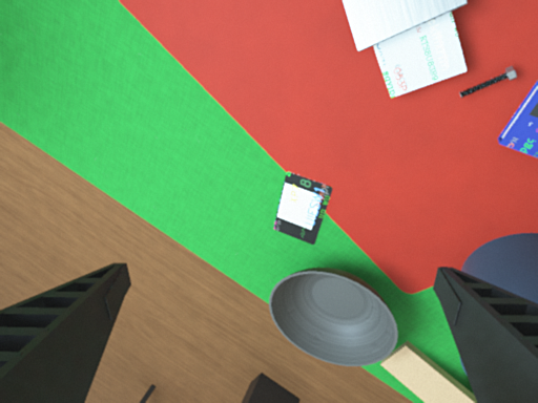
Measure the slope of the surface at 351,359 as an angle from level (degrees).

~63 degrees

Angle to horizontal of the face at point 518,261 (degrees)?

~88 degrees

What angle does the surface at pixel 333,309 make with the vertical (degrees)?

~90 degrees

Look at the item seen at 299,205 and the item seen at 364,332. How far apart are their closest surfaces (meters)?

~0.027 meters

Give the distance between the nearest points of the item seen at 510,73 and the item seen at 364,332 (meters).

~0.204 meters

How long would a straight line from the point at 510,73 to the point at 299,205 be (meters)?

~0.229 meters

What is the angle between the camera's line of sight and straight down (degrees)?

~39 degrees

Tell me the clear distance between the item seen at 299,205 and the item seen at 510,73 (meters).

~0.148 meters

